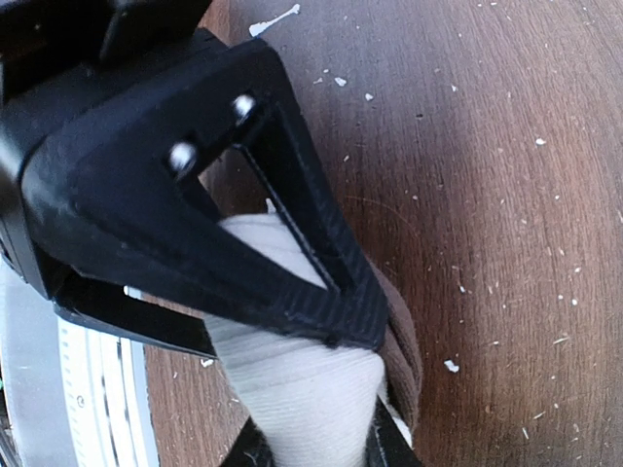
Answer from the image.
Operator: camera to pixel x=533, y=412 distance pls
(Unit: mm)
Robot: approx. 71 mm
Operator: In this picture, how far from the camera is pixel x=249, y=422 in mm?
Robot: approx. 75 mm
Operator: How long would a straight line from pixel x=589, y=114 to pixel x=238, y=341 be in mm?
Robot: approx. 115 mm
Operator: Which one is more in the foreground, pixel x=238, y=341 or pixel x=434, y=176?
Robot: pixel x=238, y=341
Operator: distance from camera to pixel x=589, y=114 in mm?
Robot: approx. 72 mm
